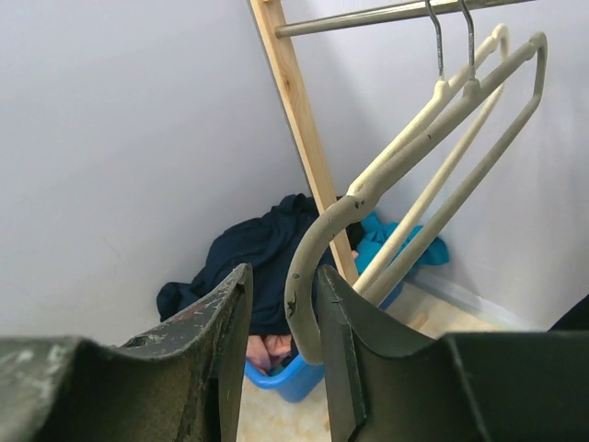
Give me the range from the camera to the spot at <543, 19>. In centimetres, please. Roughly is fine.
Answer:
Looks like 38 cm.
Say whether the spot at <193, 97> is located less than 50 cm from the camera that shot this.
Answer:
No
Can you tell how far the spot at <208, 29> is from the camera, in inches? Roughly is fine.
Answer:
25 in from the camera.
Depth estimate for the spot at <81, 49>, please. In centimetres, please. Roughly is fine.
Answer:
Around 54 cm.
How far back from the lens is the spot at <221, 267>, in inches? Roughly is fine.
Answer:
28 in.
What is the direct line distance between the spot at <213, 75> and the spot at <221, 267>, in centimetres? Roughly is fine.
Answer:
Around 37 cm.
